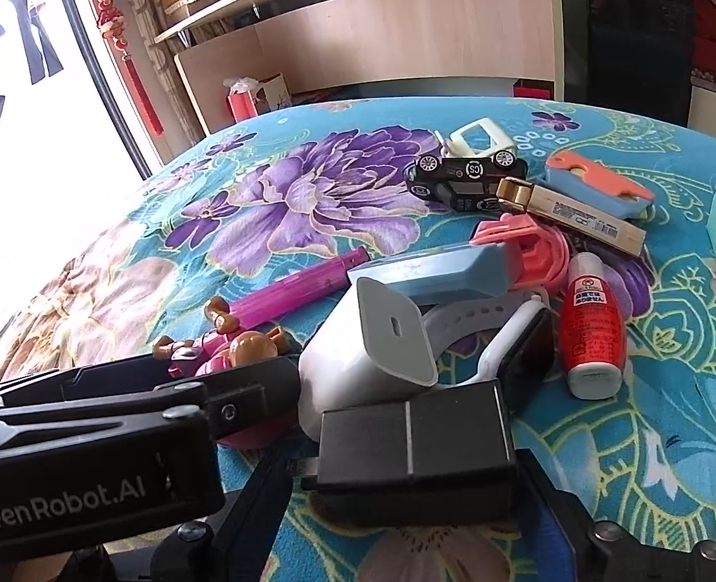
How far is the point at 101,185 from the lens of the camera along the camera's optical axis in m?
1.458

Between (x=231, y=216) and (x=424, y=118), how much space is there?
0.207 metres

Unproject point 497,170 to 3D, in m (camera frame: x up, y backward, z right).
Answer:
(0.072, -0.207, 0.078)

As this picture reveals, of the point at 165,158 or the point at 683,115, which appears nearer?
the point at 683,115

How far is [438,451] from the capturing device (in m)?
0.086

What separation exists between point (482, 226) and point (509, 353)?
0.293 feet

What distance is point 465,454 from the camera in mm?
84

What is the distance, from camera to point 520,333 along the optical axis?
118mm

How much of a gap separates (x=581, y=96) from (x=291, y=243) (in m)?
1.365

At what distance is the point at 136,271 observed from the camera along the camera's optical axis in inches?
10.85

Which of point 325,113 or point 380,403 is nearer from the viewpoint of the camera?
point 380,403

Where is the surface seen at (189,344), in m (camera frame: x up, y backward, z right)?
(-0.023, -0.171, -0.081)

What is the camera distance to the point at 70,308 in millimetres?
271

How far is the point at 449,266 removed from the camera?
132mm

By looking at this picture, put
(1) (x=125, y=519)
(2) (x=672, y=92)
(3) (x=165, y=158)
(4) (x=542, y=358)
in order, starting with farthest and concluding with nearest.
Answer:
(3) (x=165, y=158) > (2) (x=672, y=92) > (4) (x=542, y=358) > (1) (x=125, y=519)

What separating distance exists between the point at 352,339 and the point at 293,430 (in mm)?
46

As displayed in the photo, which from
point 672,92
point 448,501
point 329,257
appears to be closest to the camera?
point 448,501

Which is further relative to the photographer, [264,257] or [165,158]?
[165,158]

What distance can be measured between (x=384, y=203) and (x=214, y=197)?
0.548 ft

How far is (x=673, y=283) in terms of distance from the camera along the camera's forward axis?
0.500 feet

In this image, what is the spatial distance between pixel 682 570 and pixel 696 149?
1.183ft

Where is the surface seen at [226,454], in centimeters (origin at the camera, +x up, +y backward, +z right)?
(-6.4, -14.1, -5.5)

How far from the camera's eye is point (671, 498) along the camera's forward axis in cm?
8.4
